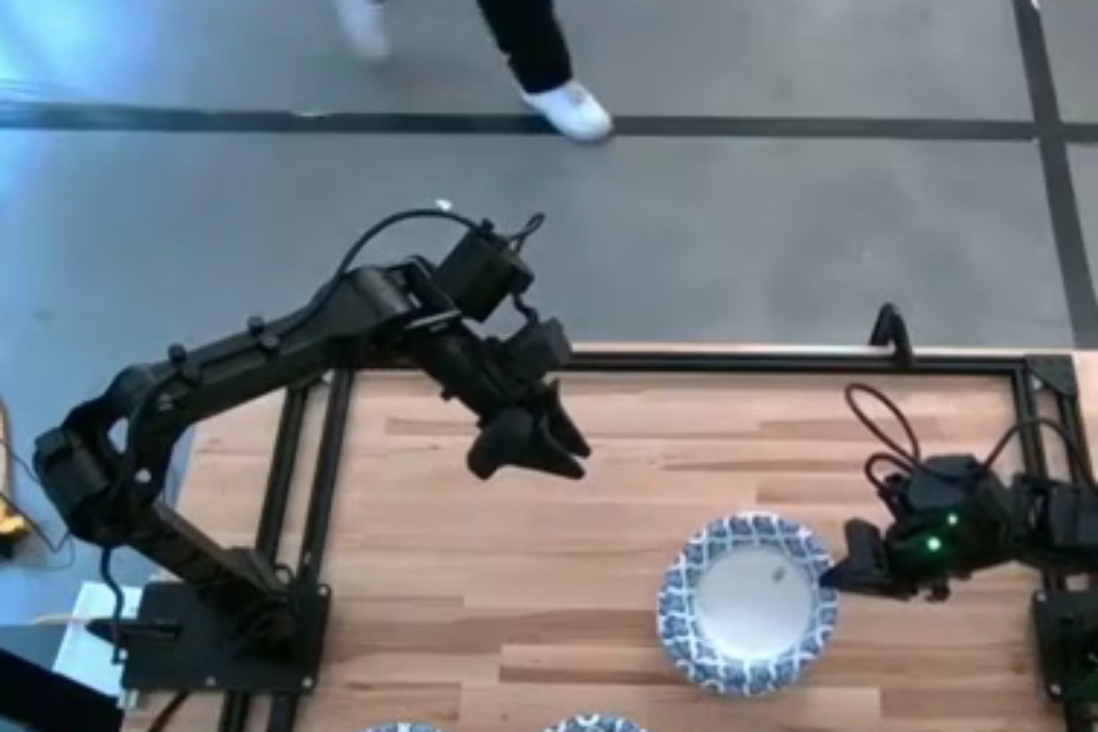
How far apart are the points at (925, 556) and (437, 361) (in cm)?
48.5
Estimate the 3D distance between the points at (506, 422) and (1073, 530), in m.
0.49
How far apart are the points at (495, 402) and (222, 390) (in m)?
0.23
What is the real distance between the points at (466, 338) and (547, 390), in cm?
10.1
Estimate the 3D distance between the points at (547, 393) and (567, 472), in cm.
8.1
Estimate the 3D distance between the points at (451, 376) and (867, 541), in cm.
40.4
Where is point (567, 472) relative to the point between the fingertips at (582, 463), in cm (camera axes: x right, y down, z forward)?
-1.1, 0.9, -2.4
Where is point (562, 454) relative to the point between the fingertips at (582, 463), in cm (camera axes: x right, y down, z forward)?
-1.5, -0.6, -3.9
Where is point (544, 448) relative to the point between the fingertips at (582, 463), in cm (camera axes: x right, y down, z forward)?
-3.1, -1.1, -4.3
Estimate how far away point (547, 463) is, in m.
0.85
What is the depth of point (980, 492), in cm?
78.9
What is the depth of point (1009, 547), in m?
0.80
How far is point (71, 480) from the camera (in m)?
0.68
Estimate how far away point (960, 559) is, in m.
0.86
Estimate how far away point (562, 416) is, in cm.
89.2
